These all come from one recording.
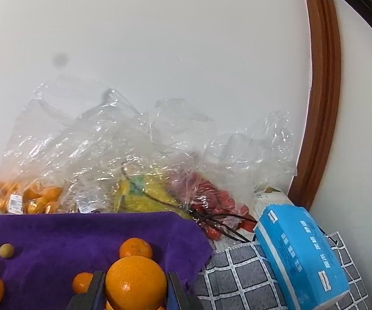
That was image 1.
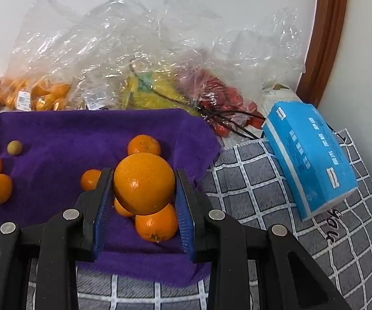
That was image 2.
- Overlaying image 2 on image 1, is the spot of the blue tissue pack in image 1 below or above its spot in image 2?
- Below.
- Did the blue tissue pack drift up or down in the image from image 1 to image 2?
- Up.
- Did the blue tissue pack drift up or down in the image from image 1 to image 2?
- Up.
